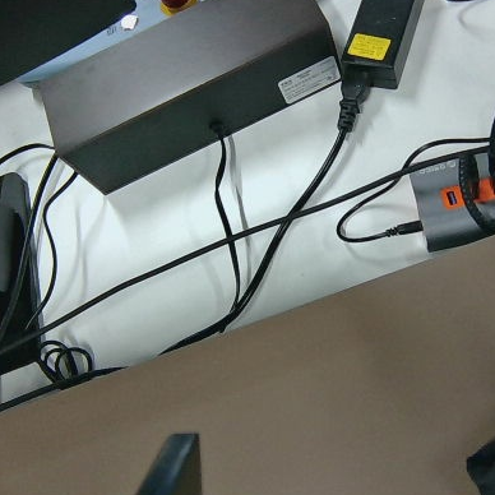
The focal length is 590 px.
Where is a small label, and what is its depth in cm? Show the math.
Pixel: (322, 73)
Opposite edges: (282, 94), (336, 66)
Size in the image = sqrt((336 - 282)^2 + (94 - 66)^2) = 61 px
Real size ≈ 4.6 cm
Distance from the camera = focal length * real size / size in the image = 590 * 4.6 / 61 = 44.5 cm
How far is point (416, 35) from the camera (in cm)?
45.7
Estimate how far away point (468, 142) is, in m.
0.398
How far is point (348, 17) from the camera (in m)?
0.473
